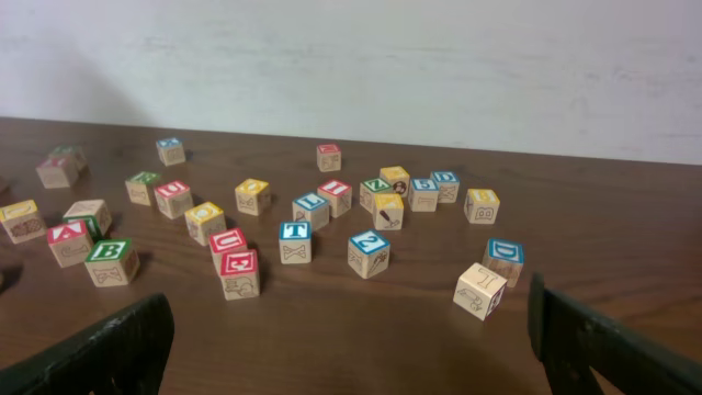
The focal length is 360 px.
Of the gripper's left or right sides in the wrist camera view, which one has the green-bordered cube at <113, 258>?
Left

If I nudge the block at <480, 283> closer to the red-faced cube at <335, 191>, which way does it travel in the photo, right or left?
Left

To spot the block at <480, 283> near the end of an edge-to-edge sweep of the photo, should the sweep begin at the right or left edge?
Left

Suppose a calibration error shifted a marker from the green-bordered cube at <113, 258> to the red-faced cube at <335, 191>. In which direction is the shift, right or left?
Right

